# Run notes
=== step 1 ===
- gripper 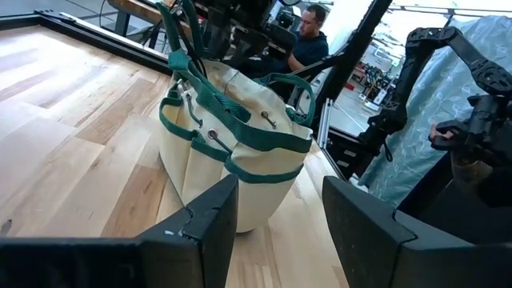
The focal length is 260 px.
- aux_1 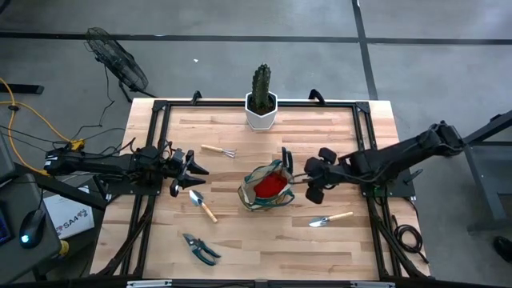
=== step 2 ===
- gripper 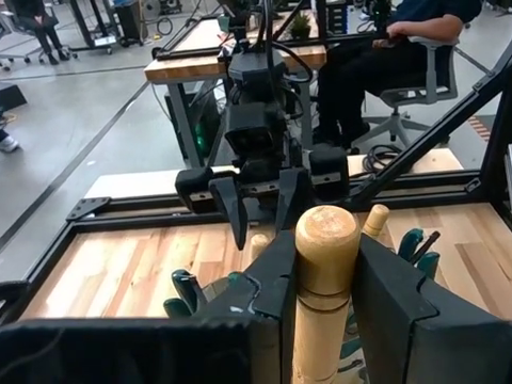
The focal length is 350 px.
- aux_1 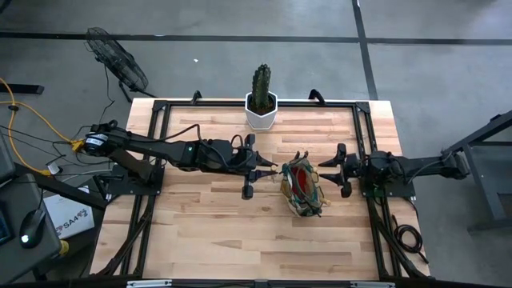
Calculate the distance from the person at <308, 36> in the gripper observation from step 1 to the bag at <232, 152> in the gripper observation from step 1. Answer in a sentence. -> The vector from the person at <308, 36> in the gripper observation from step 1 to the bag at <232, 152> in the gripper observation from step 1 has a length of 1995 millimetres.
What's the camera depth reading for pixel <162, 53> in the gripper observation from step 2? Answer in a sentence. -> From where the picture was taken, pixel <162, 53> in the gripper observation from step 2 is about 1627 millimetres away.
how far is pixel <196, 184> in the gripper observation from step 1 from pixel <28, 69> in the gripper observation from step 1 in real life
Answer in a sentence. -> Going straight from pixel <28, 69> in the gripper observation from step 1 to pixel <196, 184> in the gripper observation from step 1 covers 340 millimetres.
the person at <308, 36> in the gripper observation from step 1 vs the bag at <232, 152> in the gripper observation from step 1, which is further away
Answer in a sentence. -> Comparing how far the person at <308, 36> in the gripper observation from step 1 and the bag at <232, 152> in the gripper observation from step 1 are from the camera, the farther is the person.
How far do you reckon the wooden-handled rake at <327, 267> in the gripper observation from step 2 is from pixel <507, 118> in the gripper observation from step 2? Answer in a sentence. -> Measured in 3D, the distance from the wooden-handled rake at <327, 267> in the gripper observation from step 2 to pixel <507, 118> in the gripper observation from step 2 is 521 millimetres.
